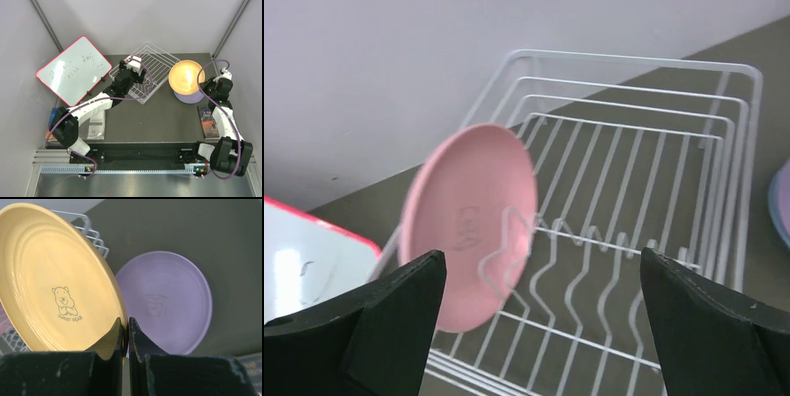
[request] you're the gripper. is the pink plate seen at (469,226) less than 500 millimeters from your fingertips?
(1) No (2) Yes
[reply] 2
